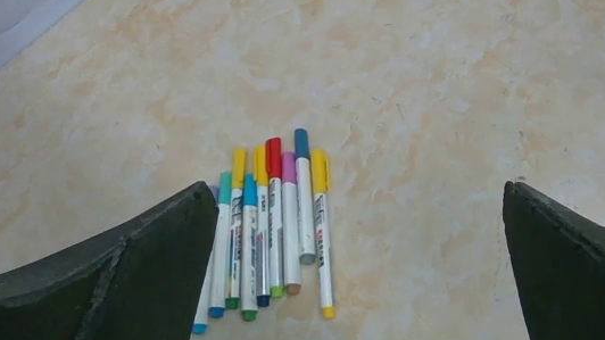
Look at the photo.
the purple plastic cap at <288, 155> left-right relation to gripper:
Left
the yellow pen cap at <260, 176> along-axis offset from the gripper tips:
16.6 centimetres
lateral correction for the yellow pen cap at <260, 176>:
Left
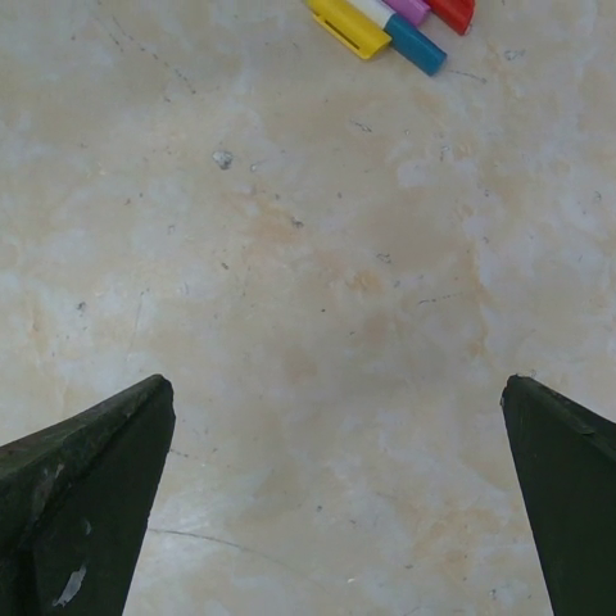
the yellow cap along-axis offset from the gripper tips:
17.6 centimetres
